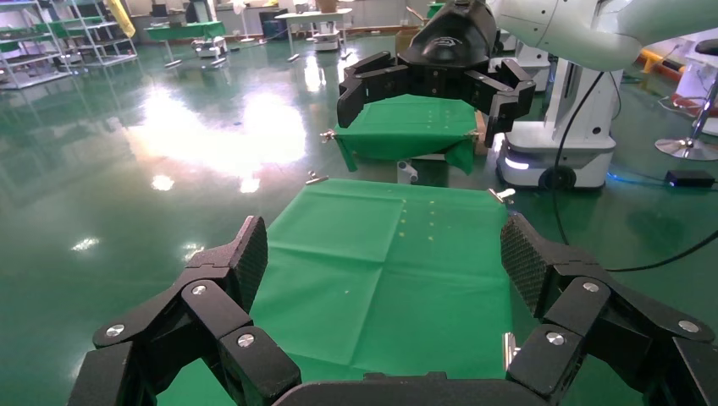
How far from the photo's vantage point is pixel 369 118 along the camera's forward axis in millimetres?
1519

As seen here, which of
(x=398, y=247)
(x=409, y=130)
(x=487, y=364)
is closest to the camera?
(x=487, y=364)

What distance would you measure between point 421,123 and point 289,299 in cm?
98.7

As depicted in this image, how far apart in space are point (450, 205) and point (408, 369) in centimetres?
50.7

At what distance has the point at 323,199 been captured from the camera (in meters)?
1.017

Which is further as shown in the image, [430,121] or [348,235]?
[430,121]

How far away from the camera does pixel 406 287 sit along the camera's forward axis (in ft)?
2.459

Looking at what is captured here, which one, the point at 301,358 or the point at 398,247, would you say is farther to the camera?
the point at 398,247

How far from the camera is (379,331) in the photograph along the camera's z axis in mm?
660

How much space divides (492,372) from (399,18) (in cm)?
618.7

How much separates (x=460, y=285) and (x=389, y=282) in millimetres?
144

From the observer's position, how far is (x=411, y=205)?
99.6 centimetres

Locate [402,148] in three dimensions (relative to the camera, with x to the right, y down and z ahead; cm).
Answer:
(16.6, -23.0, 143.5)

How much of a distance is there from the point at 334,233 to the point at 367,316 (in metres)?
0.259

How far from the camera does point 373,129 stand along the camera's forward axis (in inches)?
56.25

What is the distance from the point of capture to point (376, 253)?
2.739 ft

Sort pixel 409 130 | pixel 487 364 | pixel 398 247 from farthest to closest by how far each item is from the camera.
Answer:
1. pixel 409 130
2. pixel 398 247
3. pixel 487 364

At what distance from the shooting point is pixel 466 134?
4.577 ft

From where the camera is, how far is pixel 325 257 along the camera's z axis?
822 mm

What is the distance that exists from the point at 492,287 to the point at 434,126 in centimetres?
85.8

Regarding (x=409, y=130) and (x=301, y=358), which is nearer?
(x=301, y=358)

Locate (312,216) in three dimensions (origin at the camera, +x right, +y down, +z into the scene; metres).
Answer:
(-0.121, 0.022, 0.951)

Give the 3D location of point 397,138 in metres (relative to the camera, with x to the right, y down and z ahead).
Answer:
(0.144, -0.265, 1.411)
